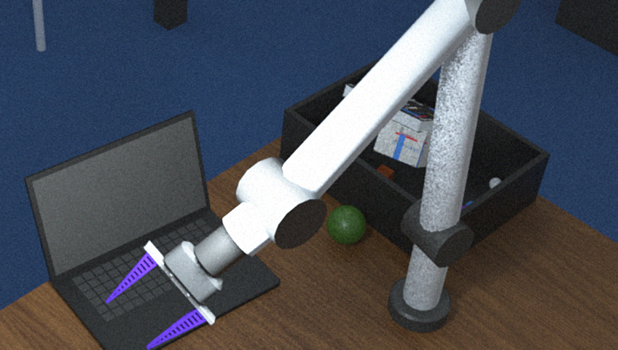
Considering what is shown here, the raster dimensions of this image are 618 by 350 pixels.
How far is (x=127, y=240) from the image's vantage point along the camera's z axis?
6.236 feet

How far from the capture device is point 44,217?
178.0cm

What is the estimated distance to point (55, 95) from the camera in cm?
341.3

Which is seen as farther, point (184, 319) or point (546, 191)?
point (546, 191)

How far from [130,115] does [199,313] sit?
2046 millimetres

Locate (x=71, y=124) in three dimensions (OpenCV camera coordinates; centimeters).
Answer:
(-71.6, -15.3, 331.9)

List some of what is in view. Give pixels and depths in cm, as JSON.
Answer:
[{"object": "ball", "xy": [346, 224], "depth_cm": 192.8}]

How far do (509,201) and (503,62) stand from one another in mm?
1840

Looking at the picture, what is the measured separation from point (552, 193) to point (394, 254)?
144.6 cm

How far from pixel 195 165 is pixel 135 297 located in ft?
0.870

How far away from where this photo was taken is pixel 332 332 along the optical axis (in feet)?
5.983

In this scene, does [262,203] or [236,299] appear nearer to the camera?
[262,203]

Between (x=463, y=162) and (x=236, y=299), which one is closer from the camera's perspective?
(x=463, y=162)

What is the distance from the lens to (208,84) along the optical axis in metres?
3.527

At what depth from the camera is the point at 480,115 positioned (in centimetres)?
210.1

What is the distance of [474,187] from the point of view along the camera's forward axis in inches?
83.45

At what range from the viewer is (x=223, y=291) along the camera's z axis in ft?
6.073

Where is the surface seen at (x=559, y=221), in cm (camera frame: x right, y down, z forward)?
(47.3, 8.7, 207.5)
